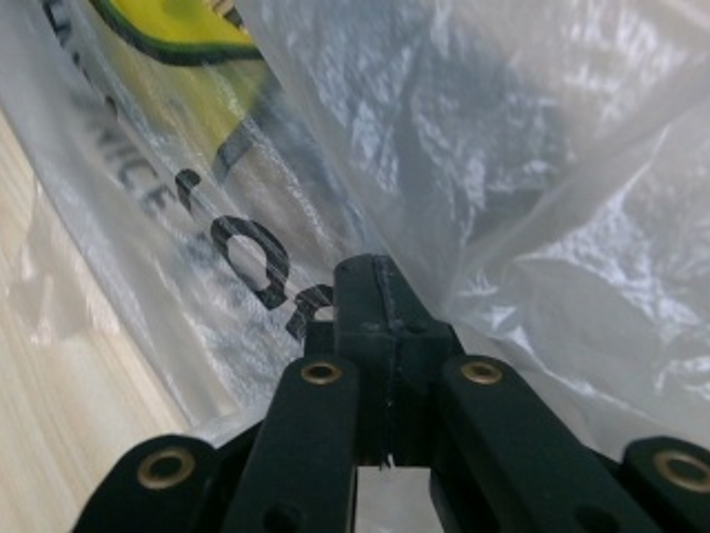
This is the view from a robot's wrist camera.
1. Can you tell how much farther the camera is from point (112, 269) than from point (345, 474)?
11.5 cm
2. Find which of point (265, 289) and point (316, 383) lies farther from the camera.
point (265, 289)
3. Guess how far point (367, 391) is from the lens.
8.1 cm
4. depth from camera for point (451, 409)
6.8 cm
